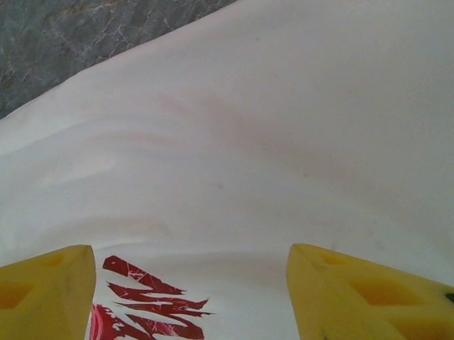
- Q: how far are the fingertips from the white cloth at (285, 120)?
- Roughly 77 mm.
- Side of the red graphic at (108, 327) with respect to the end effector: left or right?
- Left.
- Along the approach axis only, how far from the fingertips to the red graphic at (108, 327)?
- Roughly 62 mm.
- Up or down, and how much, to bring the fingers in line with the red graphic at (108, 327) in the wrist camera picture?
- Down: 124 mm.
